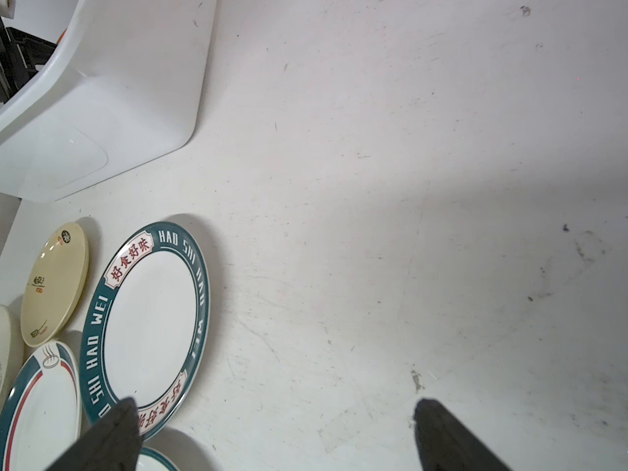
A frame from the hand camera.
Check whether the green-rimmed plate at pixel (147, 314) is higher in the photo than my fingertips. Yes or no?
Yes.

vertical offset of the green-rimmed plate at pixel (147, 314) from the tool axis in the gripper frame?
Down by 12.4 centimetres.

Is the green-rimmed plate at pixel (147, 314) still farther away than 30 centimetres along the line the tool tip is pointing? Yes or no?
No.

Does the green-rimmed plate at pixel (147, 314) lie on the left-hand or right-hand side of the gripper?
Left.

